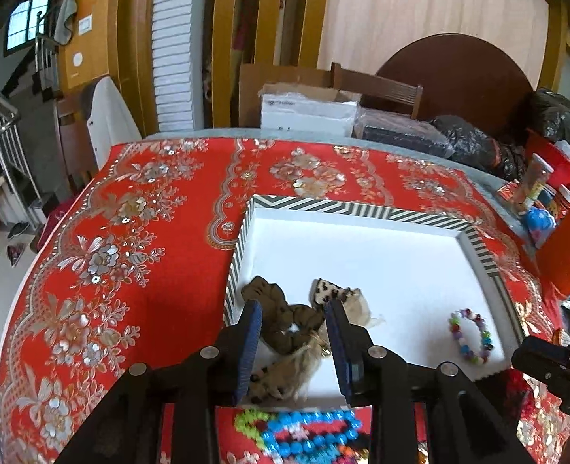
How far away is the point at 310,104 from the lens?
22.48 inches

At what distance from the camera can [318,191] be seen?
371mm

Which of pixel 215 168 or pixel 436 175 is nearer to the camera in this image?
pixel 215 168

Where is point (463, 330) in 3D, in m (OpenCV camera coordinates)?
(0.203, 0.110, 0.205)

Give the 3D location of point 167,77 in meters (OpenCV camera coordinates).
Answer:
(-0.509, -0.667, 0.805)

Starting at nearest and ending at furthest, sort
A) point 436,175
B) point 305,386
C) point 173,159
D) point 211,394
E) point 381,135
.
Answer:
point 211,394
point 305,386
point 173,159
point 436,175
point 381,135

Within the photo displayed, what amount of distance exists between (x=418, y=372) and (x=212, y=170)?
40.6 centimetres

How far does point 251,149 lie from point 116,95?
0.77 metres

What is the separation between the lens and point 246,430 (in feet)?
0.43

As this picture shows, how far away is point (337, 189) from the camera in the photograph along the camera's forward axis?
380 mm

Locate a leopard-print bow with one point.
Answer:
[334, 295]

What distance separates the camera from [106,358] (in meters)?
0.16

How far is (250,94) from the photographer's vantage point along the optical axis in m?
0.85

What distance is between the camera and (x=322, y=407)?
0.15 metres

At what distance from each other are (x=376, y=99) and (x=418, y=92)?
22.3cm

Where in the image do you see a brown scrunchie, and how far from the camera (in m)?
(279, 318), 0.193 m

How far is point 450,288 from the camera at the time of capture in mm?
249

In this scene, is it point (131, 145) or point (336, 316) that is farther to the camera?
point (131, 145)

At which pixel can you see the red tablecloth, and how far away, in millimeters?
[117,255], 251 millimeters

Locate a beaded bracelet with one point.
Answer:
[470, 336]

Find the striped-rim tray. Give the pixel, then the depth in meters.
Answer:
(358,208), 0.296 meters

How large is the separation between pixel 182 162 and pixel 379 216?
0.35 meters
